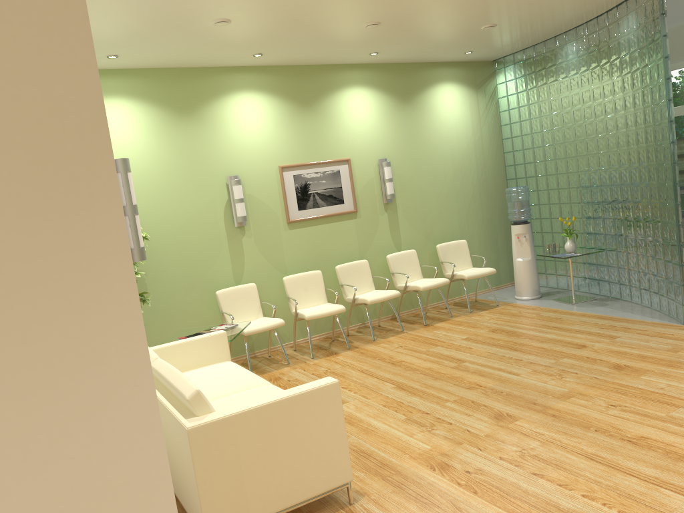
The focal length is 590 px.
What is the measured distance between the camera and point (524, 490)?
10.8 feet

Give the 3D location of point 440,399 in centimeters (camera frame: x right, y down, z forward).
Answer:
(80, 116, 483)

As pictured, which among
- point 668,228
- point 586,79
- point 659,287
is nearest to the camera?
point 668,228

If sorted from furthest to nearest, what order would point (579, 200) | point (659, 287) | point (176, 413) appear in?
point (579, 200) → point (659, 287) → point (176, 413)

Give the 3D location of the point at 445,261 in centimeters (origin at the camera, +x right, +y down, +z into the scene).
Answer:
(139, 7, 790)

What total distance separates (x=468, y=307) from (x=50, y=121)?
6203 mm

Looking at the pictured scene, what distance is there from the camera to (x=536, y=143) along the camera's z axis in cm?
823

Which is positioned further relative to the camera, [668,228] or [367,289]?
[367,289]

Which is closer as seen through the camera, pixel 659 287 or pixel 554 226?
pixel 659 287

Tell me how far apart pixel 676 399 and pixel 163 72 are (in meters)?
5.67

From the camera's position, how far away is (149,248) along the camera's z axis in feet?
20.9

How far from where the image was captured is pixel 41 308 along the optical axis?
2201 millimetres

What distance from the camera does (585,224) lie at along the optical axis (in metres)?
7.65

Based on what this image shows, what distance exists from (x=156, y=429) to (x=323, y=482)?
122 centimetres

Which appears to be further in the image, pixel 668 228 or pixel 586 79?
pixel 586 79

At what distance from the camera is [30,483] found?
220cm

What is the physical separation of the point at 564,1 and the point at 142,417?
5.70 m

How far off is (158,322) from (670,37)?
331 inches

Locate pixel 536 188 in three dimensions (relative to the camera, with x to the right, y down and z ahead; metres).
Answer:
(2.75, -0.96, 8.37)

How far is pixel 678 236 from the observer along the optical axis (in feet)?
19.0

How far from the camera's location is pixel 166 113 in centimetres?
641

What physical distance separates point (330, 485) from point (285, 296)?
13.0 feet

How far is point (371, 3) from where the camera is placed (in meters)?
5.14
